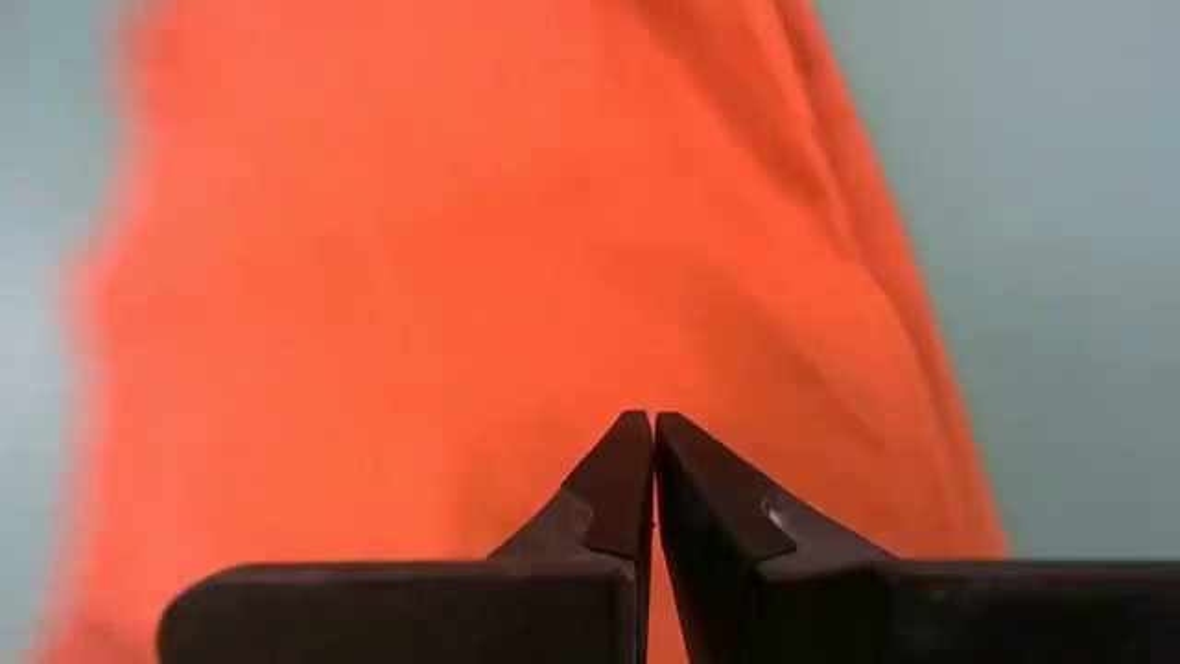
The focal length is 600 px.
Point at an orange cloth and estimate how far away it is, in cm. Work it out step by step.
Location: (502, 220)
Opposite edges: (81, 340), (902, 236)
Size in pixels = sqrt((902 - 81)^2 + (340 - 236)^2) = 828 px
Real size: about 26.9 cm
Depth = focal length * real size / size in pixels = 600 * 26.9 / 828 = 19.5 cm
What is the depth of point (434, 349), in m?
0.187
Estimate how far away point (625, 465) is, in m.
0.081
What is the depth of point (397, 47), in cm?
20.6
